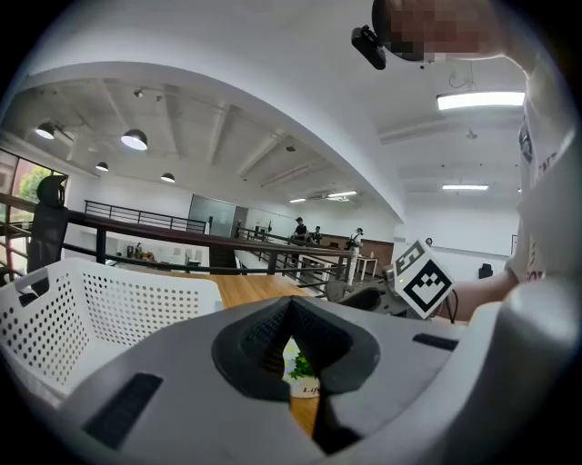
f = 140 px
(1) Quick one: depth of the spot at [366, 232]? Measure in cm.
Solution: ~482.9 cm
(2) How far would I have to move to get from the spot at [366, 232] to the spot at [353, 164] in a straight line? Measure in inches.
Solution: ~156.7 in
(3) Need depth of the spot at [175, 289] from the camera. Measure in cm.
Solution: ~21.4 cm
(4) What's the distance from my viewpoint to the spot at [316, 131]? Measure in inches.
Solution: ~46.8 in
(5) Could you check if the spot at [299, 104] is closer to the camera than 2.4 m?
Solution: Yep
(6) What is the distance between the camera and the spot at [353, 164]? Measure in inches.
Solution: ~63.1 in
